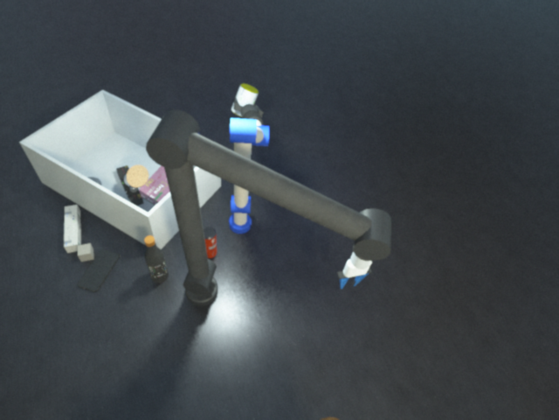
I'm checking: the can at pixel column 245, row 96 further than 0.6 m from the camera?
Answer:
Yes
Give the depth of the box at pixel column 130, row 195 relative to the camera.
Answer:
Approx. 1.54 m
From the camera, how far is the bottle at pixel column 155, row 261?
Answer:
Approx. 1.26 m
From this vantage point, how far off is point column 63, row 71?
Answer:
Approx. 2.06 m
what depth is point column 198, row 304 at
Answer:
Approx. 1.32 m
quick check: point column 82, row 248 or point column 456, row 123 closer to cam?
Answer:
Point column 82, row 248
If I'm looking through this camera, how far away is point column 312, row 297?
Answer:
Approx. 1.40 m
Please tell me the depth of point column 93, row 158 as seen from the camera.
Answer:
Approx. 1.70 m
